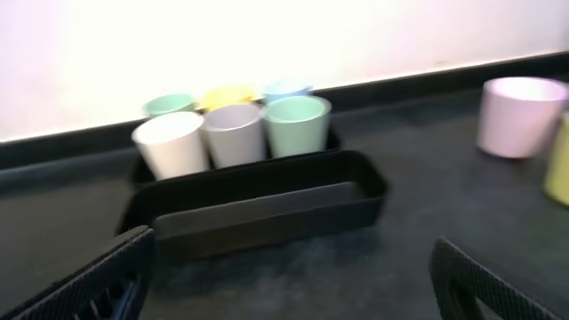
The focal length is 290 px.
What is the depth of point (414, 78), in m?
0.534
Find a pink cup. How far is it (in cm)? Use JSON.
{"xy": [524, 100], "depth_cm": 31.4}
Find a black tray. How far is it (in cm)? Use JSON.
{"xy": [220, 212], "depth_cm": 34.0}
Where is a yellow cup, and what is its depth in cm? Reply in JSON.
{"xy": [226, 96], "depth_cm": 45.8}
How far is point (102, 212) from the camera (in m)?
0.368
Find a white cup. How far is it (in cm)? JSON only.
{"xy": [164, 156], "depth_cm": 32.8}
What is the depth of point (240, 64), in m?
0.489
